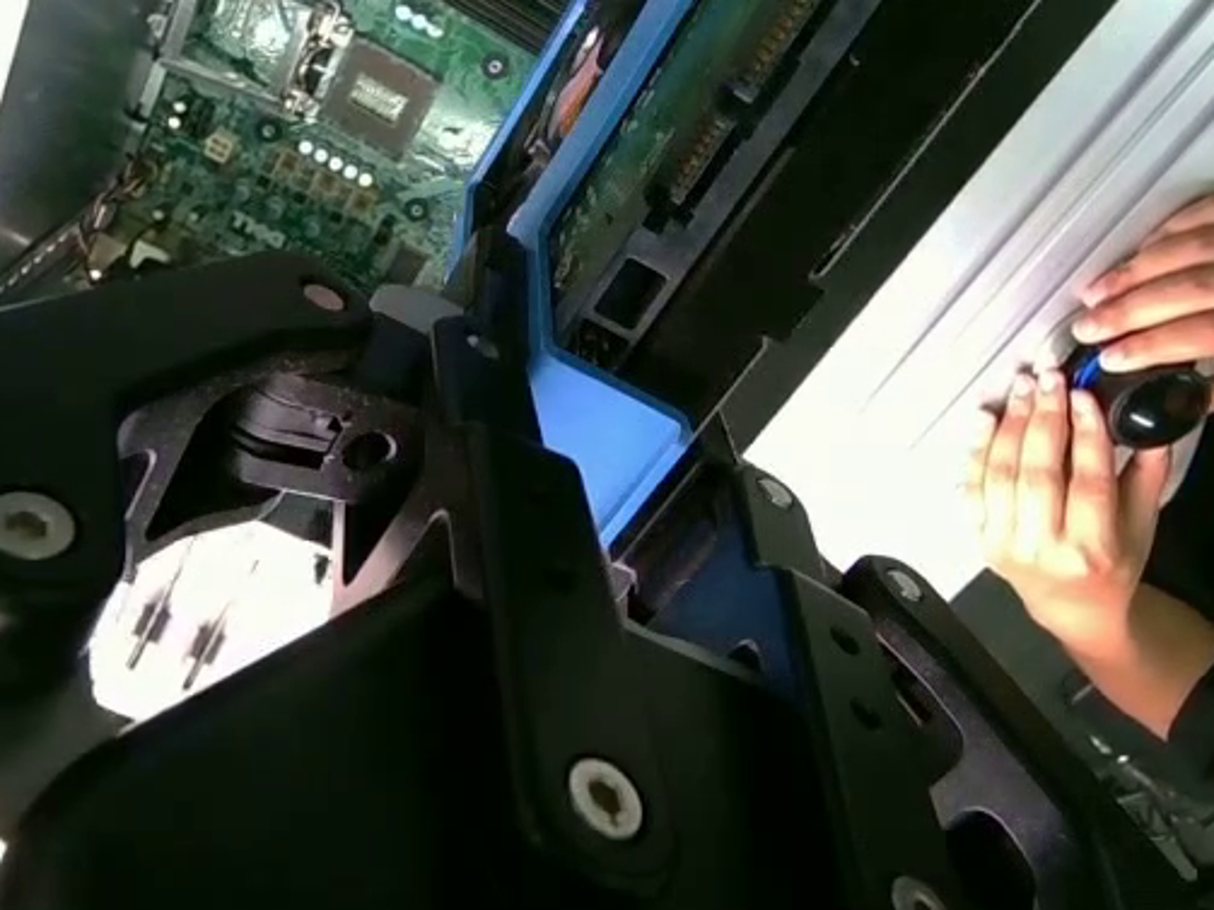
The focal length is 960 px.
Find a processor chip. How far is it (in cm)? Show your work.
Position in the image: (380, 97)
Opposite edges: (336, 78), (421, 120)
Size in pixels = √((421 - 336)² + (120 - 78)²) = 95 px
Physical size ≈ 4.1 cm
Depth = focal length · physical size / size in pixels = 960 · 4.1 / 95 = 41.4 cm
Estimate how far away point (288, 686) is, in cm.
7.0
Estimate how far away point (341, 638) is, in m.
0.08
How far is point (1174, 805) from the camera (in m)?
1.64
